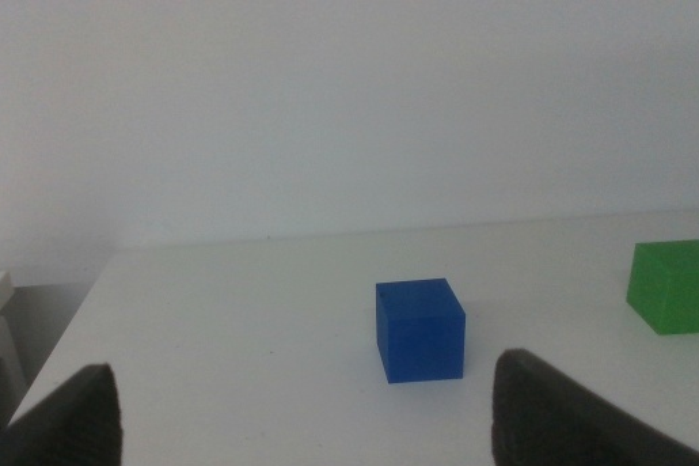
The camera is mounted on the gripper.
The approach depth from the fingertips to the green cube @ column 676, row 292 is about 294 millimetres.
